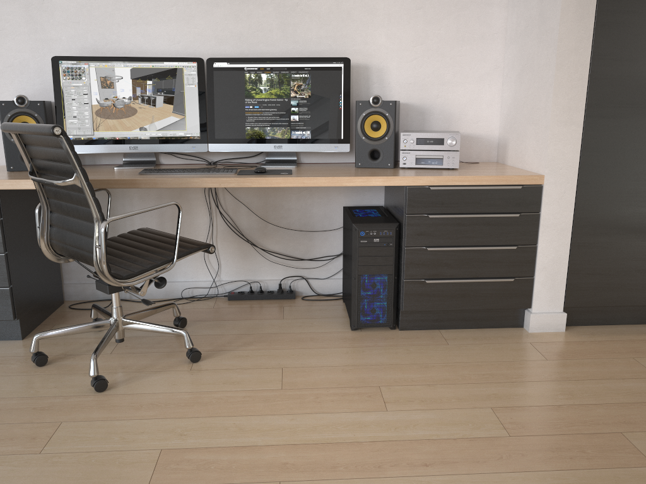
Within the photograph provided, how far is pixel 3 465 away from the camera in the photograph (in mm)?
1689

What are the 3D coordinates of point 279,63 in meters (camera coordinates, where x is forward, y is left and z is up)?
(2.77, 0.22, 0.88)

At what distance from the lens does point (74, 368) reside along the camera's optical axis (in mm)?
2303

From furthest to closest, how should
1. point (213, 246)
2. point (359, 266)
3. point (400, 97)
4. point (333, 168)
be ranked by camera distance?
1. point (400, 97)
2. point (333, 168)
3. point (359, 266)
4. point (213, 246)

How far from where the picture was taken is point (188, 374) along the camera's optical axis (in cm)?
226

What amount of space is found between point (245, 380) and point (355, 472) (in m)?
0.70

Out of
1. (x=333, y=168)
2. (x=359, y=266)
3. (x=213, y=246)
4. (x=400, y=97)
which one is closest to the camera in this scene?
(x=213, y=246)

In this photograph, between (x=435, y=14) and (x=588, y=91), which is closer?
(x=588, y=91)

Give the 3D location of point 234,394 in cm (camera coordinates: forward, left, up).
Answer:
(210, 33, -57)

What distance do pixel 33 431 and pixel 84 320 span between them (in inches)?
40.0

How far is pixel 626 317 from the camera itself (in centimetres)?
275

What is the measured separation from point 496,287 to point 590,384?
1.99 feet

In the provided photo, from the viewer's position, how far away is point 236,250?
3.11 meters

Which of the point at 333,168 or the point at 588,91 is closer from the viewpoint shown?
the point at 588,91

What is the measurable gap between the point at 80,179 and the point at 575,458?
1869 millimetres

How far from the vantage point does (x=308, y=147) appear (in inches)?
111

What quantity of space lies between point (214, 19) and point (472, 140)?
4.91 feet

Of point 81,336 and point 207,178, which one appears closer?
point 207,178

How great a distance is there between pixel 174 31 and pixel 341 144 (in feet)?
3.35

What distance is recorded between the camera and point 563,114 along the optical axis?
244cm

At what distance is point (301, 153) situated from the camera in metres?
3.01

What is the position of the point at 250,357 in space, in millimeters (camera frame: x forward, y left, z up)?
(2406, 313, -498)

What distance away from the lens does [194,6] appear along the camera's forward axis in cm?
280
